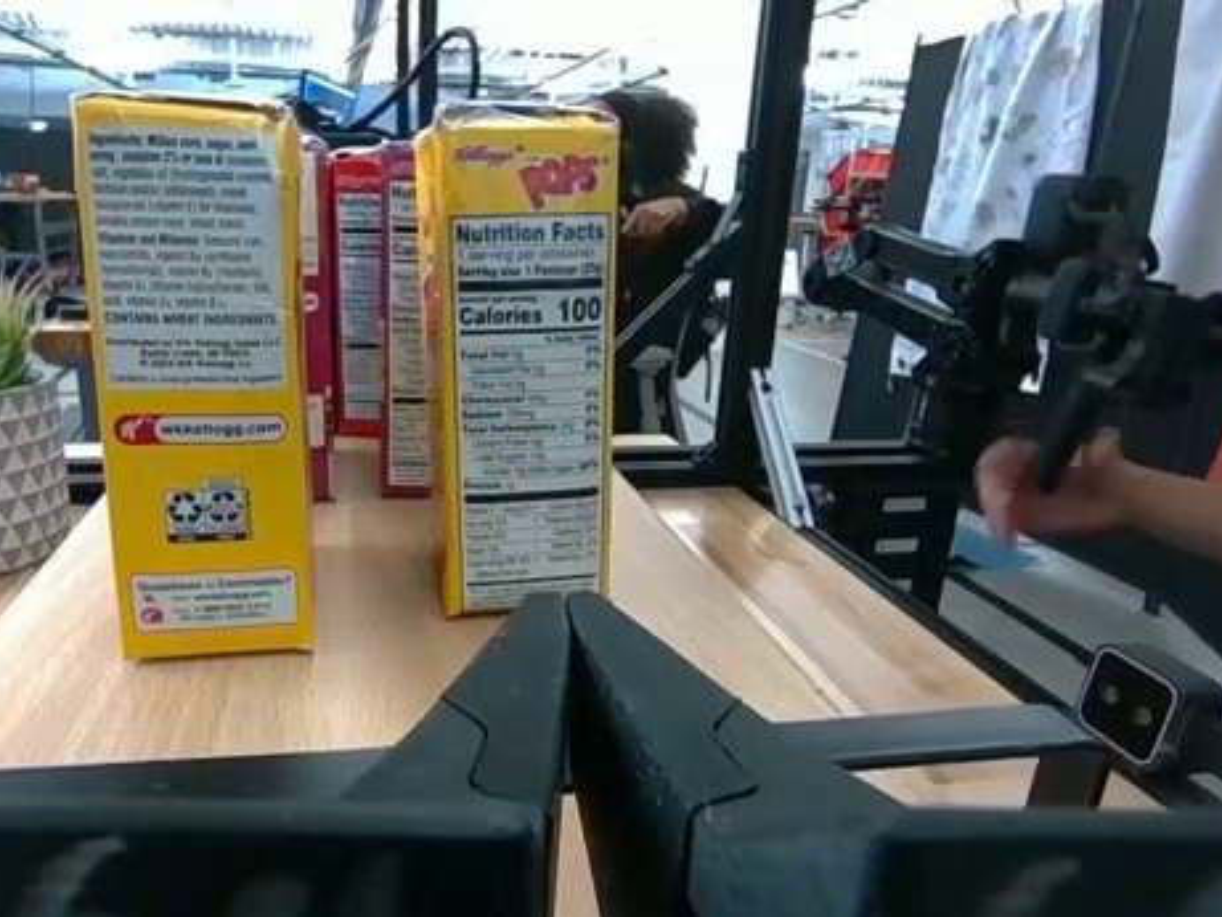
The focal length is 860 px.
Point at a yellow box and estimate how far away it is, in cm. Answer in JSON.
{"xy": [184, 157], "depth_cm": 16.7}
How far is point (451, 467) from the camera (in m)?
0.210
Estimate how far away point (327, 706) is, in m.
0.186
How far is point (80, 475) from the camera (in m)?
0.745
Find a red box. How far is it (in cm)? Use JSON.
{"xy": [356, 162], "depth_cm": 36.0}
